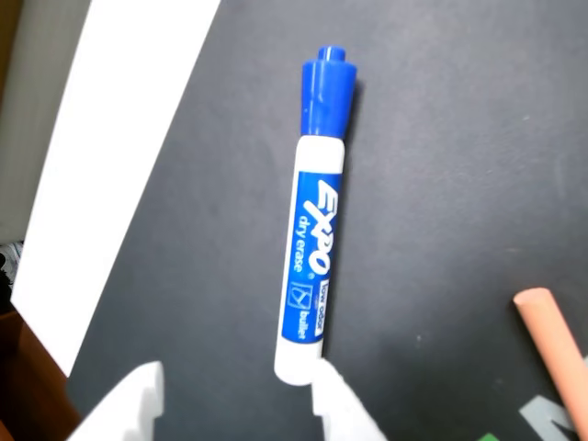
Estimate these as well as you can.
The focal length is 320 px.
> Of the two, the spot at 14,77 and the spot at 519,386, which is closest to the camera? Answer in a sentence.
It looks like the spot at 519,386 is nearer.
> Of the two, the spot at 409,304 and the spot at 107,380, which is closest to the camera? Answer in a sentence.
It looks like the spot at 409,304 is nearer.
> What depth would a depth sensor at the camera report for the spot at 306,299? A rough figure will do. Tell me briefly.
12cm or so.
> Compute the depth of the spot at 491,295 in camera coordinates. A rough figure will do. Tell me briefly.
Approximately 11cm.
